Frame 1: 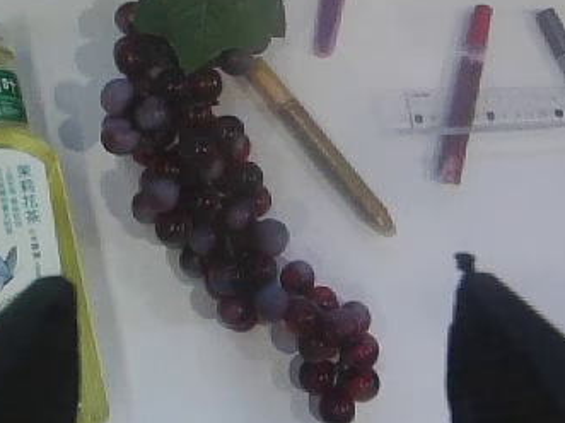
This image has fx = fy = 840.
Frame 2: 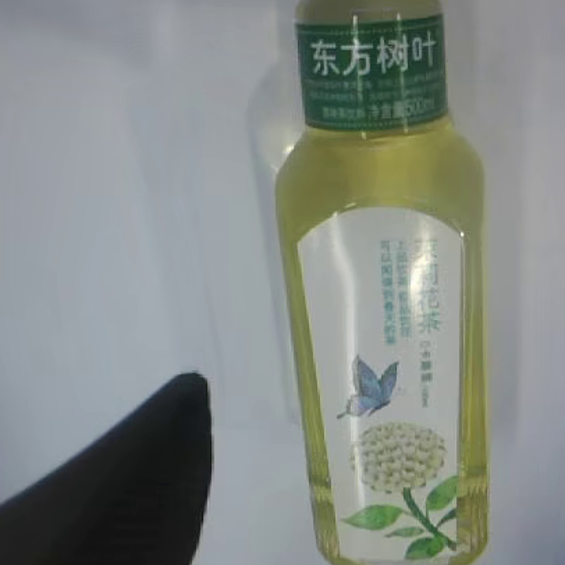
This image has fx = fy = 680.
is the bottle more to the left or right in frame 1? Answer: Left
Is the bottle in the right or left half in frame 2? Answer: Right
